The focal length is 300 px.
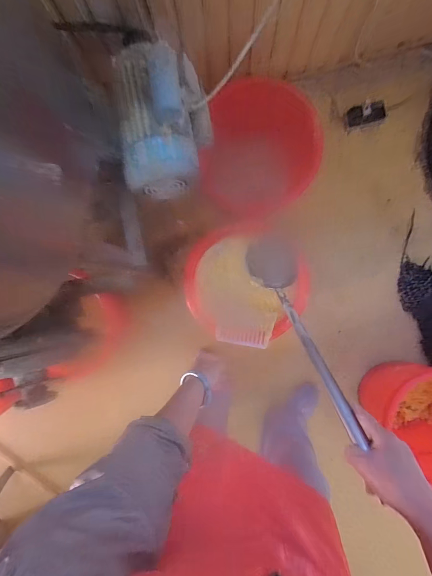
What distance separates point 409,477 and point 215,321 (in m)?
0.559

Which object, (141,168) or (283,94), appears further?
(283,94)

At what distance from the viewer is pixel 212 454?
1.783 ft

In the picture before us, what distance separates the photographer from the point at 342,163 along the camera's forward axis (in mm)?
1130

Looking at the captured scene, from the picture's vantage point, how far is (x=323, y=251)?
1.156 meters

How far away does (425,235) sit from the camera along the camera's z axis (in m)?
1.092

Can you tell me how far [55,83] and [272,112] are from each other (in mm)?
599

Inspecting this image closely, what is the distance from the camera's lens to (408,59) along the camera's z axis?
1114 millimetres

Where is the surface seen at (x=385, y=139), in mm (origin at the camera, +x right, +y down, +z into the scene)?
(576, -499, 1121)

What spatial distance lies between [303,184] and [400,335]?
0.628 meters

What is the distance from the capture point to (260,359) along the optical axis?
42.08 inches

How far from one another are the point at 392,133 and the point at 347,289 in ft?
1.797

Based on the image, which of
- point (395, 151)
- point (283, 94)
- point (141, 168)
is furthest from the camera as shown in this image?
point (395, 151)

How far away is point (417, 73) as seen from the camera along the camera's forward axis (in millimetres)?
1117

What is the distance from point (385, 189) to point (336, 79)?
15.50 inches

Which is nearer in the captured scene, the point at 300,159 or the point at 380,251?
the point at 300,159

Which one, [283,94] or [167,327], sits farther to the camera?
[167,327]

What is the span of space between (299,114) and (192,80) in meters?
0.325

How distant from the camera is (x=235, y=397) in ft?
3.491

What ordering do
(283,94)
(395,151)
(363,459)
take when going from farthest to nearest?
(395,151) → (283,94) → (363,459)

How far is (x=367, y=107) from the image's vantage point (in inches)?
41.41

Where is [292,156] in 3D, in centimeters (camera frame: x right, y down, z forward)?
(20.8, -35.4, 88.1)

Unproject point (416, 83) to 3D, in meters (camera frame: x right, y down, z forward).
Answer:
(0.664, -0.675, 1.115)
